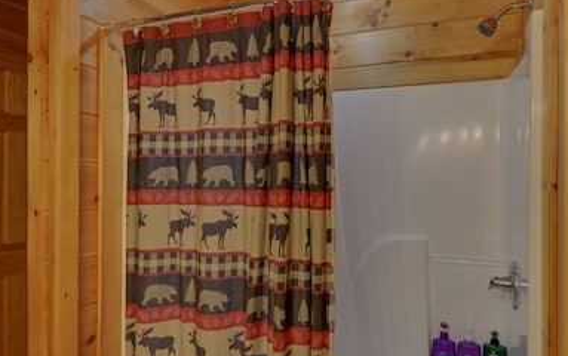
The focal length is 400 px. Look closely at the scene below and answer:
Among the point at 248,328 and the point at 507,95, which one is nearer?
the point at 248,328

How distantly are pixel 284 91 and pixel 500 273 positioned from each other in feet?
3.77

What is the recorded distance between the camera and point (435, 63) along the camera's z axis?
65.4 inches

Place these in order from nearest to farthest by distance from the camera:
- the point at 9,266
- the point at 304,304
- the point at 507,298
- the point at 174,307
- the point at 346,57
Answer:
1. the point at 304,304
2. the point at 174,307
3. the point at 507,298
4. the point at 346,57
5. the point at 9,266

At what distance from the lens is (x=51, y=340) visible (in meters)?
1.19

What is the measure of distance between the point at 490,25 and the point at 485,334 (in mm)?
1188

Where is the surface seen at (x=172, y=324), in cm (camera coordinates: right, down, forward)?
(-34, 45, 126)

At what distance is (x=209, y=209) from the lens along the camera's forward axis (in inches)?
47.9

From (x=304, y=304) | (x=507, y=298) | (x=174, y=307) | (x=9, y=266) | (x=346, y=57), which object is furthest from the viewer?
(x=9, y=266)

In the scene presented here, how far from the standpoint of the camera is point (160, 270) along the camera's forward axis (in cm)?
127

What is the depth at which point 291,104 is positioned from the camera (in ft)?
3.73

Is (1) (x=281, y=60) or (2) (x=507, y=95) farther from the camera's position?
(2) (x=507, y=95)

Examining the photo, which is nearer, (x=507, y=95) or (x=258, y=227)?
(x=258, y=227)

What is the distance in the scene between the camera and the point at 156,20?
1287 mm

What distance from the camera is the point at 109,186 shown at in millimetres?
1345

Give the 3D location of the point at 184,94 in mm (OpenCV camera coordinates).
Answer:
(-300, -257, 1283)

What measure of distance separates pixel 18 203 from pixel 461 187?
92.5 inches

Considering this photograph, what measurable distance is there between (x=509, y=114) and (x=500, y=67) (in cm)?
23

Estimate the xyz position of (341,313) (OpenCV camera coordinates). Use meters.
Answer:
(0.27, 0.61, 1.76)

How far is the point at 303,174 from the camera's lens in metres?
1.10

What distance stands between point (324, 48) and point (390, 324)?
121 cm

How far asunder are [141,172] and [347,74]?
1.00 metres

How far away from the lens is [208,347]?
3.88 feet
